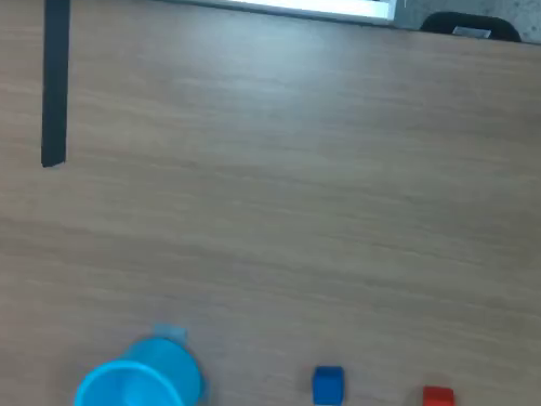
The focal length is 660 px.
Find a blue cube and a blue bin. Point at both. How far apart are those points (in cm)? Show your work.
Blue cube: at (329, 377), depth ≈ 58.8 cm
Blue bin: at (134, 402), depth ≈ 63.9 cm
Difference across the image ≈ 18.8 cm
Depth difference = 63.9 − 58.8 = 5.1 cm
Distance = √(difference across the image² + depth difference²) = √(18.8² + 5.1²) = 19.5 cm
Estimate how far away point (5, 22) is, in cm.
58.9
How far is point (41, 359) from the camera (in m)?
0.65
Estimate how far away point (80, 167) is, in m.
0.61
